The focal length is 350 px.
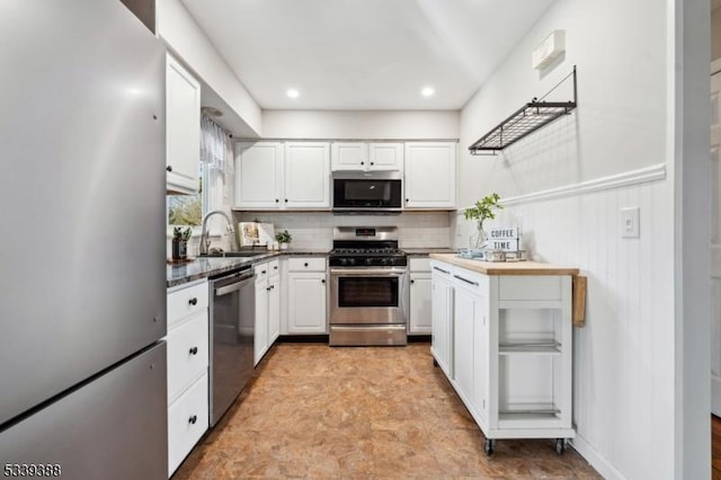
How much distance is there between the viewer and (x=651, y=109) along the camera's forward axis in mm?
1369

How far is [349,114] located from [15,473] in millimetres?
3812

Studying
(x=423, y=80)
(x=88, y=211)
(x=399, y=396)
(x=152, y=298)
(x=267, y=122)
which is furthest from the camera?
(x=267, y=122)

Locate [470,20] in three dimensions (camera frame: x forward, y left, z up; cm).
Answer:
(226, -71, 141)

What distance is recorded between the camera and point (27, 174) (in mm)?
641

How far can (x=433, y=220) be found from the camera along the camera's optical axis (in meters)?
4.24

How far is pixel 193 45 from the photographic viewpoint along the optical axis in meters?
2.24

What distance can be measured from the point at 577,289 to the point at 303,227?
3.06m

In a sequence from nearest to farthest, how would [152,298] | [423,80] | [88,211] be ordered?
[88,211], [152,298], [423,80]

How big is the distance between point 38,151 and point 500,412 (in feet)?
6.88

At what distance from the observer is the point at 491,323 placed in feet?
5.72

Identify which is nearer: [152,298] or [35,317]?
[35,317]

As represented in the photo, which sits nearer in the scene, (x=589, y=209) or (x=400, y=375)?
(x=589, y=209)

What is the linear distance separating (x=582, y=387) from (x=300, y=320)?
102 inches

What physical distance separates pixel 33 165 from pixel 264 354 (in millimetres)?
2741

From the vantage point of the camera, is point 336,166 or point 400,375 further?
point 336,166

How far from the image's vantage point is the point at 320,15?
2215 millimetres

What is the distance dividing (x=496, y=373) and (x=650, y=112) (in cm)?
131

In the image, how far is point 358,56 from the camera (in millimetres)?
2740

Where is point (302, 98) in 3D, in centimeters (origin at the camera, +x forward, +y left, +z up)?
(359, 59, 145)

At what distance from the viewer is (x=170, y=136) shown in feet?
6.56

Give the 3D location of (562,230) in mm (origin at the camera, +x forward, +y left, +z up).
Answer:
(1929, -1113, 53)

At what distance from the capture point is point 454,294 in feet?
7.73
